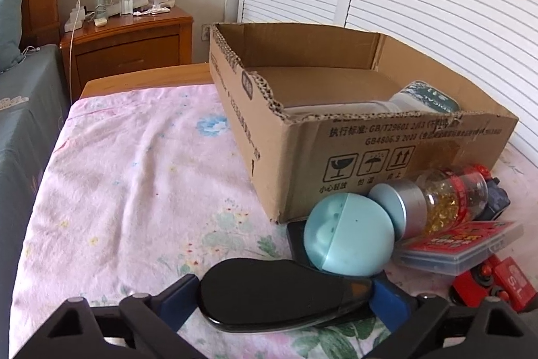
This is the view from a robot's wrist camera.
Q: Which of the open cardboard box at pixel x=369, y=151 and the glossy black oval case at pixel x=273, y=300 is at the greater distance from the camera?
Options: the glossy black oval case | the open cardboard box
A: the open cardboard box
Q: Find the distance between the container at pixel x=426, y=98 and the camera.
Options: 6.0 centimeters | 23.5 centimeters | 14.9 centimeters | 9.4 centimeters
A: 23.5 centimeters
Q: Checking: how far is the nightstand at pixel x=128, y=38 from my camera right now?
Options: 77.0 centimeters | 37.1 centimeters
A: 77.0 centimeters
Q: Whats the length of the glossy black oval case at pixel x=273, y=300
Options: 14.6 centimeters | 8.3 centimeters
A: 8.3 centimeters
